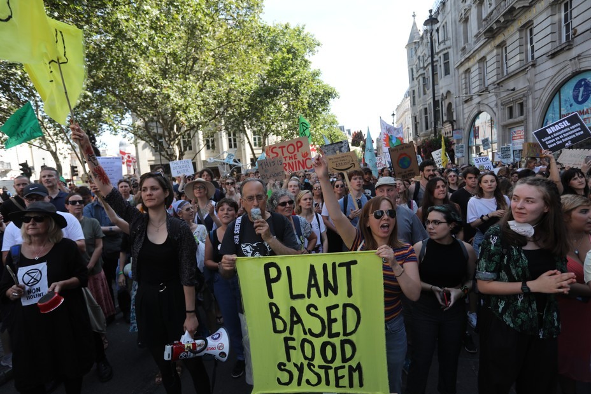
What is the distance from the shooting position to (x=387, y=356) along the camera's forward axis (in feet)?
8.56

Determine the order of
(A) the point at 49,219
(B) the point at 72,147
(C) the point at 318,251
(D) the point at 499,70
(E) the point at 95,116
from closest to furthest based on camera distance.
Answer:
(A) the point at 49,219, (C) the point at 318,251, (B) the point at 72,147, (E) the point at 95,116, (D) the point at 499,70

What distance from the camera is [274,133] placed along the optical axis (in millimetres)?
33501

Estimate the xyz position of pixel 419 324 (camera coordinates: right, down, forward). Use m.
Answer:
(1.01, 1.04, 2.90)

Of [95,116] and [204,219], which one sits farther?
[95,116]

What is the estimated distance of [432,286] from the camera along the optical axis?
2818mm

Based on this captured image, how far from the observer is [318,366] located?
2359 mm

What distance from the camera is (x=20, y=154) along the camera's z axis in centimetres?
4361

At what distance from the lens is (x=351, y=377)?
2.33 m

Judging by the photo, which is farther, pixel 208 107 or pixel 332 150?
pixel 208 107

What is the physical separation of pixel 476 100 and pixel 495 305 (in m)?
30.6

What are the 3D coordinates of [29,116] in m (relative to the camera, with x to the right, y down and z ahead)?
(-4.56, -1.38, 6.01)

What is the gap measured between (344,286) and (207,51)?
67.7ft

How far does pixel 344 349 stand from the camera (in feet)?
7.63

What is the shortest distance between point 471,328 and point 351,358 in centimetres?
296

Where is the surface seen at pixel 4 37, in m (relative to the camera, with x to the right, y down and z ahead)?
(-1.87, -1.03, 2.26)

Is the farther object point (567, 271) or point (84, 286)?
point (84, 286)

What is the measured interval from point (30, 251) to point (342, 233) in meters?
2.64

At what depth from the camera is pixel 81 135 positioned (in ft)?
8.96

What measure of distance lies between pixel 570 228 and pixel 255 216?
8.73 feet

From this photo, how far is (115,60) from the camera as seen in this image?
15.4m

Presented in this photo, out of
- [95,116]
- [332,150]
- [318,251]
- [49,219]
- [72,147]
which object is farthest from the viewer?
[95,116]

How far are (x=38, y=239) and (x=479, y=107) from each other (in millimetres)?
30876
